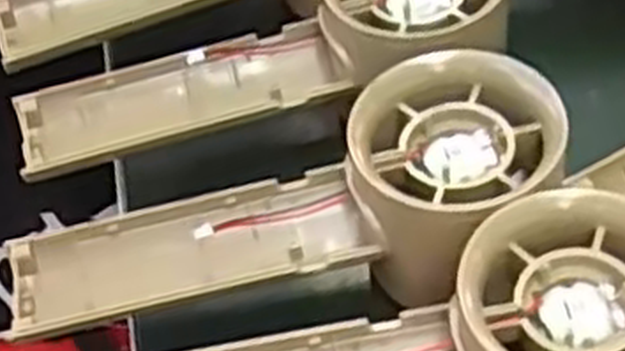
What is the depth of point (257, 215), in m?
0.287
